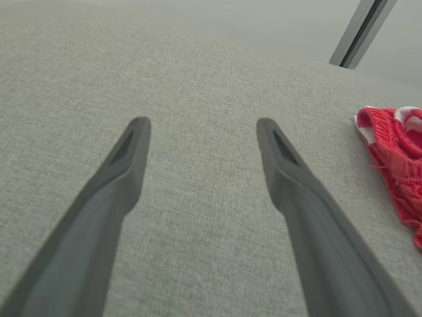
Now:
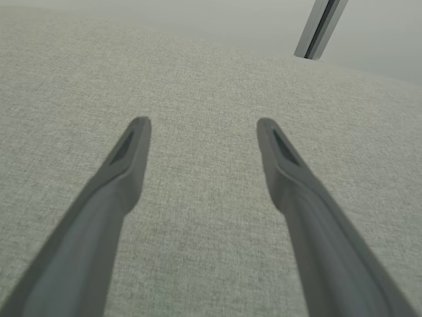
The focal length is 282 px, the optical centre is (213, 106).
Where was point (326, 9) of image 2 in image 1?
[366, 18]
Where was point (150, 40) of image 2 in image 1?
[195, 41]
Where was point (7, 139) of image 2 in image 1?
[67, 131]
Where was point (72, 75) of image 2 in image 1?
[123, 72]
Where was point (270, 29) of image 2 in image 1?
[306, 36]
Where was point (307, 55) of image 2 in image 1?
[341, 64]
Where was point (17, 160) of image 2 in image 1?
[77, 152]
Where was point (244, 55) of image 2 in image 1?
[286, 62]
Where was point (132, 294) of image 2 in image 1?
[191, 294]
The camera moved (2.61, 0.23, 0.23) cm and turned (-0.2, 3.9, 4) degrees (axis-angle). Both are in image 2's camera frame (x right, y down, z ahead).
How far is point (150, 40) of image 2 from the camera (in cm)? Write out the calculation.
Match in image 1: (195, 41)
Lens distortion: small
With the camera's turn undone = (195, 41) rotated by (0.2, -3.9, -4) degrees = (171, 42)
Disparity in x = 171 - 150 = 21 px
Pixels from centre = 171 - 213 = -42 px
Depth = (focal length * move right - pixels from centre * move ahead) / disparity = (282 * 2.61 - (-42) * 0.23) / 21 = (736.02 - (-9.66)) / 21 = 745.68 / 21 = 35.5 cm
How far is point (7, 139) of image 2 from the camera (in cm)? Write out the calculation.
Match in image 1: (67, 131)
Lens distortion: too large to triangulate
Estimated depth ~ 19.3 cm
